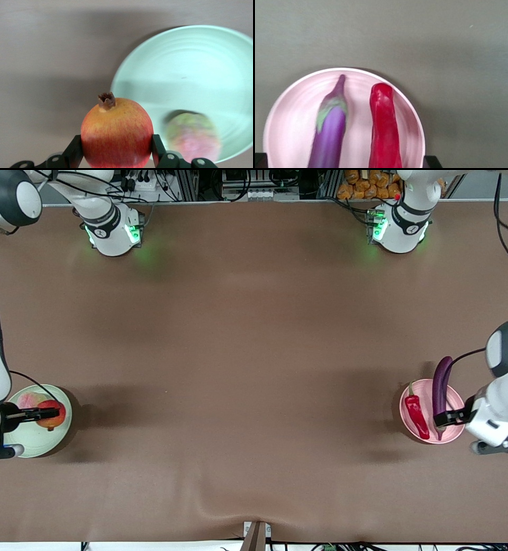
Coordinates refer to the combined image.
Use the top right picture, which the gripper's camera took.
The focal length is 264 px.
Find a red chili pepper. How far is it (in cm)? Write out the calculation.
Pixel: (386, 139)
Opposite edges: (369, 157), (401, 157)
Span in the image = 401 - 369 = 32 px
Physical span ≈ 3.6 cm
Depth = focal length · physical span / span in the image = 264 · 3.6 / 32 = 29.7 cm
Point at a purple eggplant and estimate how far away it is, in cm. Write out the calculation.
Pixel: (326, 163)
Opposite edges: (311, 152), (339, 159)
Span in the image = √((339 - 311)² + (159 - 152)²) = 29 px
Physical span ≈ 3.4 cm
Depth = focal length · physical span / span in the image = 264 · 3.4 / 29 = 31.0 cm
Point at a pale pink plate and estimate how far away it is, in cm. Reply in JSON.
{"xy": [289, 136], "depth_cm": 34.3}
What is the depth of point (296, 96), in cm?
33.1
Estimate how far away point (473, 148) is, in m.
0.33
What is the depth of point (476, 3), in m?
0.32
